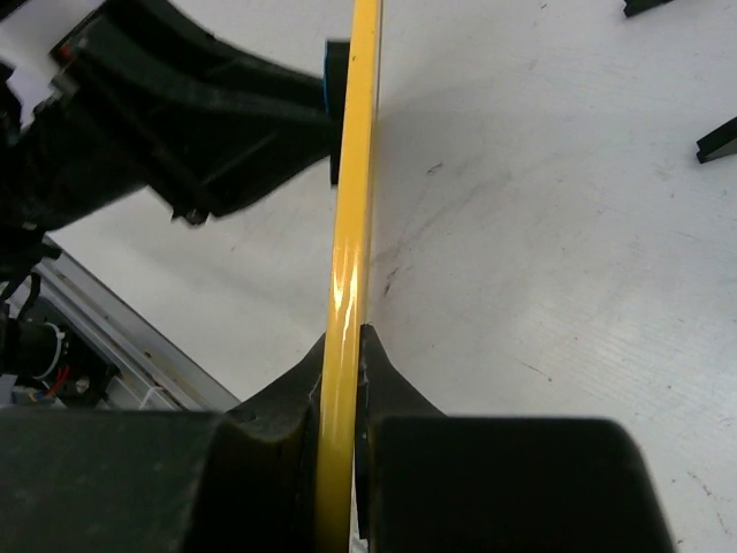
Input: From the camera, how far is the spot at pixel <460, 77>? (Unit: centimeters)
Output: roughly 42.3 cm
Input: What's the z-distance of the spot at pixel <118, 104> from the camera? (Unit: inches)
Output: roughly 7.5 in
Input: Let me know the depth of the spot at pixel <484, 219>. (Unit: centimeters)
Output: roughly 37.4 cm
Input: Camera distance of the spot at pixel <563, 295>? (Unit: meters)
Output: roughly 0.333 m
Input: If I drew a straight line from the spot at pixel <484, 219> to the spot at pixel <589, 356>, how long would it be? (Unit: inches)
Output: roughly 5.3 in
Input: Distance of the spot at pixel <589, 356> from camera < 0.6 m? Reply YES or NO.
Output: YES
